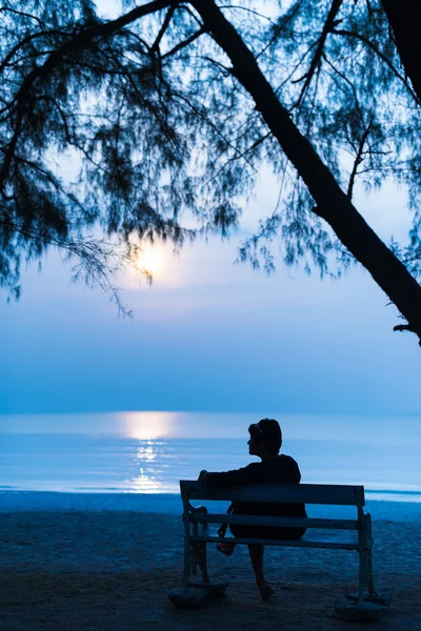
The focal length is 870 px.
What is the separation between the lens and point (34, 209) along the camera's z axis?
595cm

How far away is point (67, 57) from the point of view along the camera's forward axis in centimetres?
564

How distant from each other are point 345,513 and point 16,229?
5194mm

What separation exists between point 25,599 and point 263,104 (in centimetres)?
298

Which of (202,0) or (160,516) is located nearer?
(202,0)

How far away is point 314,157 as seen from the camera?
4.84m

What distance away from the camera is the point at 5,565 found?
5547 millimetres

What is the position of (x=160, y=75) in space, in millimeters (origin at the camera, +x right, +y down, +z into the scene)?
(-337, -1623, 5840)

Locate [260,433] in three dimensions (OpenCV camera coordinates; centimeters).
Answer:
(24, 57, 419)

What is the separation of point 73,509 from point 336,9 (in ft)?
18.7

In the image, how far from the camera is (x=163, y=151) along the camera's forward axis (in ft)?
19.8

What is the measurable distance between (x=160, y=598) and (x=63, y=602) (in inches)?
19.2

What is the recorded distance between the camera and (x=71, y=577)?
16.5 feet

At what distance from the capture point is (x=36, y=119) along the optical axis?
19.4 ft

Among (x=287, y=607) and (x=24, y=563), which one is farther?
(x=24, y=563)

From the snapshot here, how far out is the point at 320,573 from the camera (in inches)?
214

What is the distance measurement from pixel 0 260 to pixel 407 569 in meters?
3.51

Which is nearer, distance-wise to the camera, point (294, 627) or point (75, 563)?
point (294, 627)

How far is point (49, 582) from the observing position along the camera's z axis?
16.0 feet

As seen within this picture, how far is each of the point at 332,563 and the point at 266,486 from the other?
2140 mm

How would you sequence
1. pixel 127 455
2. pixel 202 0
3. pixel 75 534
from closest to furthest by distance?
pixel 202 0
pixel 75 534
pixel 127 455

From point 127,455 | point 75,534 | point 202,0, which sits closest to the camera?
point 202,0

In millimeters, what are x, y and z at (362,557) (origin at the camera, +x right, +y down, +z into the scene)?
(677, 1080, 3852)
